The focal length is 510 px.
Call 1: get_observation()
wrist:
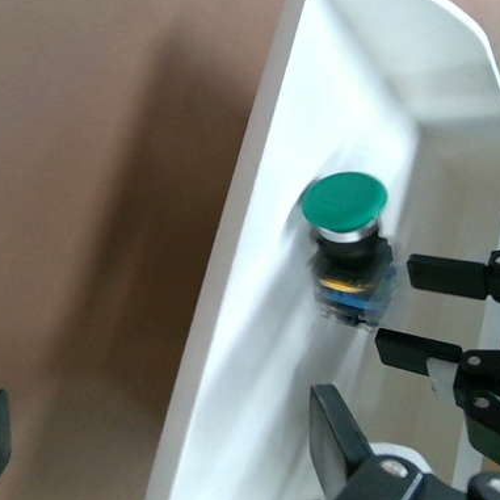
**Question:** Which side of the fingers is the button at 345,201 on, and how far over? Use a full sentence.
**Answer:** The left/right gap between the gripper fingers and the button at 345,201 measures 3.2 inches right.

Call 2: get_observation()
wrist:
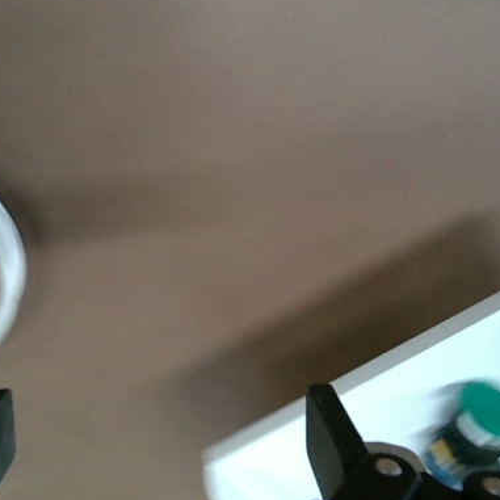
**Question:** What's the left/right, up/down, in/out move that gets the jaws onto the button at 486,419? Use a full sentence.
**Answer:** In gripper coordinates, the offset from the fingertips to the button at 486,419 is 7.0 inches right, 2.8 inches down and 4.8 inches forward.

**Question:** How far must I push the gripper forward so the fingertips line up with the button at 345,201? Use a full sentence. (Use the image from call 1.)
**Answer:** Only counting the approach direction, the button at 345,201 is forward of the fingertip plane by 3.2 inches.

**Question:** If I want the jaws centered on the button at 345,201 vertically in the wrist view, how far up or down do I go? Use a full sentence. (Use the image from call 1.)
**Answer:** In tool coordinates, the vertical delta from the gripper's pointing axis to the button at 345,201 is 2.3 inches up.

